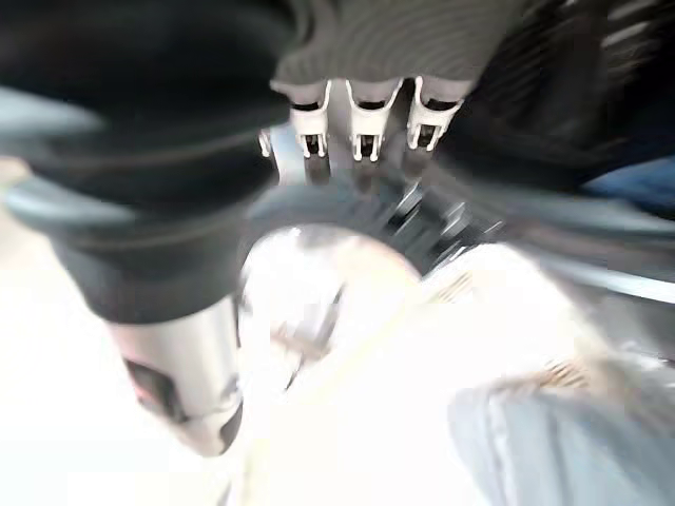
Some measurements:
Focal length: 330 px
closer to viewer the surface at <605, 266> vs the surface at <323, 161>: The surface at <323, 161>.
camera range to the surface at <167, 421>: 8.0cm.
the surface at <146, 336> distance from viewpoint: 6.8cm.
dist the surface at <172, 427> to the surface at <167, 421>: 0.3cm.
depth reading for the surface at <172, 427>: 8.2cm.
